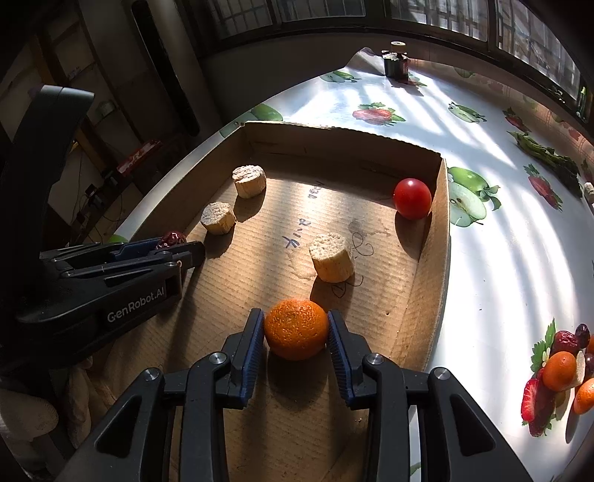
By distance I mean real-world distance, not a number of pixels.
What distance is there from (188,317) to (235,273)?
0.157 feet

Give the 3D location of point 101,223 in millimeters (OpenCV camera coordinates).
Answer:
(-1278, -222, 1104)

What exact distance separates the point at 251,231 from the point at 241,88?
1749 mm

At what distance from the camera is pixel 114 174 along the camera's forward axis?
46.31 inches

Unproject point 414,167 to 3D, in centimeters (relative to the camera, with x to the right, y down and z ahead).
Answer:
(10.2, -7.5, 16.3)

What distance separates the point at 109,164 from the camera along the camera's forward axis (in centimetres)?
121.4

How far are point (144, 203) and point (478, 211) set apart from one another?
13.00 inches

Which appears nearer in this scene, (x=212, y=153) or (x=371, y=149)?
(x=371, y=149)

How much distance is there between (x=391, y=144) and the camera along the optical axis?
0.528ft

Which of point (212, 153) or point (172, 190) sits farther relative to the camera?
point (212, 153)

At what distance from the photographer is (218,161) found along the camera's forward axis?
8.15 inches

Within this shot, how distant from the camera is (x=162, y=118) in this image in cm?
131.7

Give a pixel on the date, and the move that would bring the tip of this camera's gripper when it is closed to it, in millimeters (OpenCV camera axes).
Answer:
[172,238], offset (-96, -50, 31)

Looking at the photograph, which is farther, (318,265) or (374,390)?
(318,265)

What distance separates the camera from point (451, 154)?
19.6cm

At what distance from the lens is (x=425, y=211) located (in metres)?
0.14

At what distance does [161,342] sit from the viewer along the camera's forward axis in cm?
13.9

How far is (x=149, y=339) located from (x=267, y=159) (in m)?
0.20
